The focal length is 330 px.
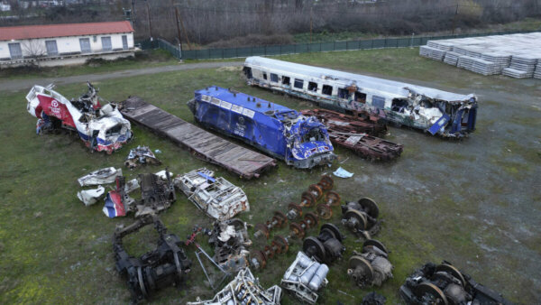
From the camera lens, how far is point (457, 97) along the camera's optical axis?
18250mm

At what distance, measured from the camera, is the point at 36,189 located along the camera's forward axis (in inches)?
537

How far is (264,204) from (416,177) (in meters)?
7.20

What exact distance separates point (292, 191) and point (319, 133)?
3451 millimetres

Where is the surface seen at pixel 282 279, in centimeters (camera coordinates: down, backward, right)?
(349, -902, 34)

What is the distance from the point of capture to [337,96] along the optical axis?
2192cm

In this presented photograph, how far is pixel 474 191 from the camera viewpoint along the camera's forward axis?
45.3ft

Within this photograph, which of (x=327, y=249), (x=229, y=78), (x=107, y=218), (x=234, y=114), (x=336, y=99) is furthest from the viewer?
(x=229, y=78)

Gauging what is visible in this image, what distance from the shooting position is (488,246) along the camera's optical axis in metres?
10.8

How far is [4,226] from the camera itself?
1155cm

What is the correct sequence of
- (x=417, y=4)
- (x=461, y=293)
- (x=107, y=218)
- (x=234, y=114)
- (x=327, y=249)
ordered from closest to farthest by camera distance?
1. (x=461, y=293)
2. (x=327, y=249)
3. (x=107, y=218)
4. (x=234, y=114)
5. (x=417, y=4)

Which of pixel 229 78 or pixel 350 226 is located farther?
pixel 229 78

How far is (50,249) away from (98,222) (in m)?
1.63

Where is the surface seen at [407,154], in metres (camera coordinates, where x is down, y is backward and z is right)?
(0.12, -16.89, 7.05)

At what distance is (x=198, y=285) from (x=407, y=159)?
11.9m

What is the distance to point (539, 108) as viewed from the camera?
2334 cm

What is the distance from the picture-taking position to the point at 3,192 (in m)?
13.4

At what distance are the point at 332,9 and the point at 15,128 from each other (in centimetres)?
5752

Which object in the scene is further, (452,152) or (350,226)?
(452,152)

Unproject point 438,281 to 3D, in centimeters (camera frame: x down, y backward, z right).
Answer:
(339, -857, 440)

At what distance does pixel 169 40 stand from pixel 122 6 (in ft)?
54.1

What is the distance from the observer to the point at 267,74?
25875mm

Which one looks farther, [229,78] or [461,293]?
[229,78]
